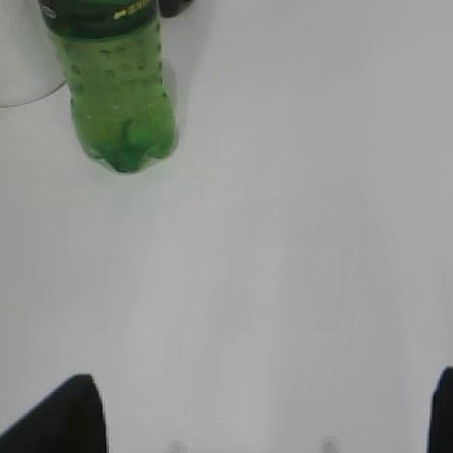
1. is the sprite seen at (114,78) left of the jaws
Yes.
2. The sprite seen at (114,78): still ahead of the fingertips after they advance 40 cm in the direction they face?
No.
